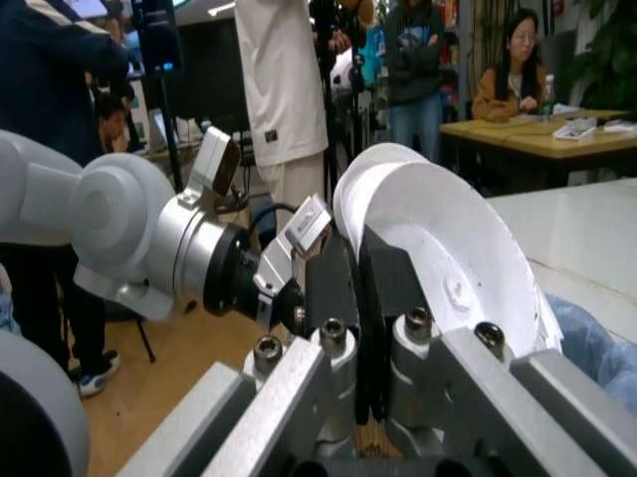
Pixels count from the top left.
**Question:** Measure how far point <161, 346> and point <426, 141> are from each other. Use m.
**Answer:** Around 2.070 meters

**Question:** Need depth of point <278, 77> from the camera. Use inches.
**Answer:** Around 41.9 inches

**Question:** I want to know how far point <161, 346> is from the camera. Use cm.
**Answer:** Around 178.6 centimeters

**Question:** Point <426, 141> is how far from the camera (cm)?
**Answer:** Around 243.2 centimeters

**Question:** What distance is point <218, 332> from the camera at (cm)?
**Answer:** Around 183.3 centimeters

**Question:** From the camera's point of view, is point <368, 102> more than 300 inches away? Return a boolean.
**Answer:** False

